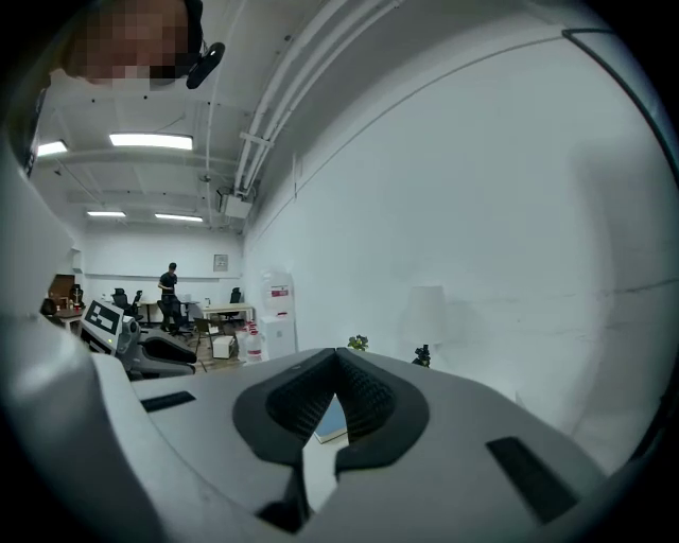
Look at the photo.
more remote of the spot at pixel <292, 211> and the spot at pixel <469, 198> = spot at pixel <292, 211>
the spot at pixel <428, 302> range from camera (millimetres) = 466
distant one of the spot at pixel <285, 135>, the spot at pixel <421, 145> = spot at pixel <285, 135>
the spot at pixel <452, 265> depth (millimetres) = 537
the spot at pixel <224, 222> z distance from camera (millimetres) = 4600
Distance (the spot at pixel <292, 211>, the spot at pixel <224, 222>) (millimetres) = 4370
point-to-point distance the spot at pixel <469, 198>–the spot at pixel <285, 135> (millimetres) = 3068
